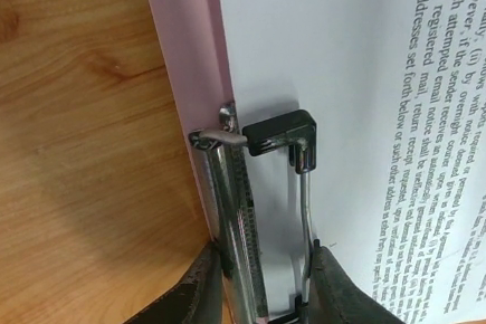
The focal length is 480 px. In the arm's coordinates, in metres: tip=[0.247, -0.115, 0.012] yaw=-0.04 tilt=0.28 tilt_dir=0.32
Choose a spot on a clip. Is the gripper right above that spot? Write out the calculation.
Clip: pixel (285, 131)
Where the gripper would land: (267, 253)
Error right in the picture ≈ 0.002 m
Error up in the picture ≈ 0.052 m
Picture right, in the arm's axes = (cos(yaw), sin(yaw)) = (cos(-0.04), sin(-0.04)) = (0.999, -0.040)
Picture up, in the arm's axes = (-sin(yaw), cos(yaw)) = (0.040, 0.999)
Move = error right · picture right + error up · picture up = 0.002 · (0.999, -0.040) + 0.052 · (0.040, 0.999) = (0.004, 0.052) m
Goal = tip + move = (0.247, -0.115) + (0.004, 0.052) = (0.251, -0.063) m
Distance to move = √(0.004² + 0.052²) = 0.052 m
Lined up (within 0.02 m)? 0.052 ≥ 0.02, so no
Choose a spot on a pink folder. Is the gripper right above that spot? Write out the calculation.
Pink folder: pixel (189, 19)
Where the gripper would land: (267, 253)
Error right in the picture ≈ -0.015 m
Error up in the picture ≈ 0.077 m
Picture right, in the arm's axes = (cos(yaw), sin(yaw)) = (cos(-0.04), sin(-0.04)) = (0.999, -0.040)
Picture up, in the arm's axes = (-sin(yaw), cos(yaw)) = (0.040, 0.999)
Move = error right · picture right + error up · picture up = -0.015 · (0.999, -0.040) + 0.077 · (0.040, 0.999) = (-0.012, 0.078) m
Goal = tip + move = (0.247, -0.115) + (-0.012, 0.078) = (0.235, -0.037) m
Distance to move = √((-0.012)² + 0.078²) = 0.079 m
Lined up (within 0.02 m)? 0.079 ≥ 0.02, so no
